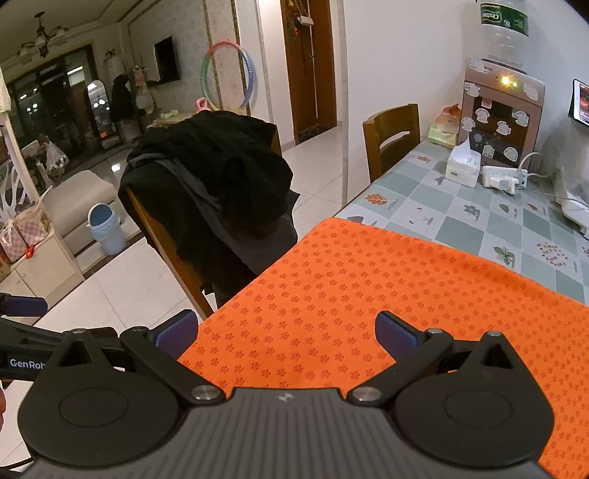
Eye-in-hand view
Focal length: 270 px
The camera sees the tissue box at (462,165) at a depth of 59.5 cm.
Point (476,257) appears at a camera distance of 39.8 cm.
The camera sees point (268,258) at a depth of 68.0 cm.
Of point (217,104) and point (269,253), the one nearer the lens is point (269,253).
